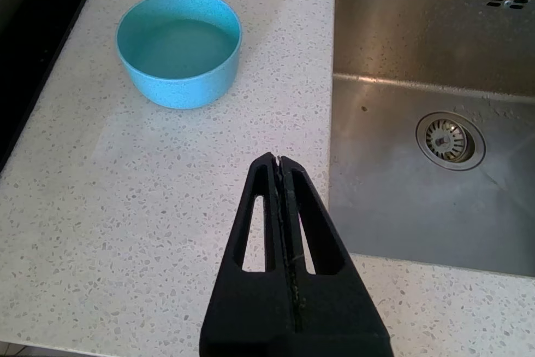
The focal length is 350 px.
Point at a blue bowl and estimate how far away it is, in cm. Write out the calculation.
Location: (178, 30)
Edge pixels: (117, 49), (238, 49)
Apparent span = 238 - 117 = 121 px
True span ≈ 11.8 cm
Depth = focal length * true span / apparent span = 350 * 11.8 / 121 = 34.1 cm
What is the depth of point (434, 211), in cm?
41.6
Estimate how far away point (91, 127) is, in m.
0.34
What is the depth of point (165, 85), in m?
0.30
